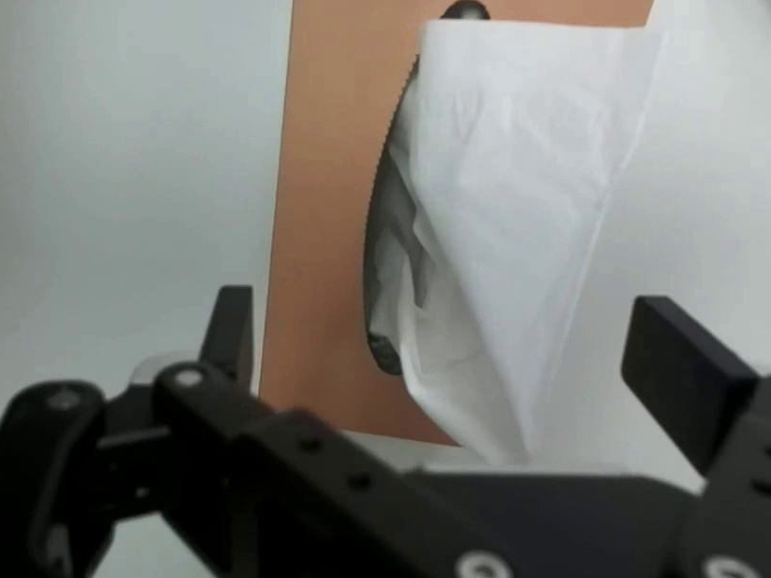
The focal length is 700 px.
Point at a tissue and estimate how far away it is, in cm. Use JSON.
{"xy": [524, 187], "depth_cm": 16.6}
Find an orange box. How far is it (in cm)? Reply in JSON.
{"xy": [341, 111], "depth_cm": 25.0}
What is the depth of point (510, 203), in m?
0.17
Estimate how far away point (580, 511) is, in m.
0.09
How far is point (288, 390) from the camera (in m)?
0.32
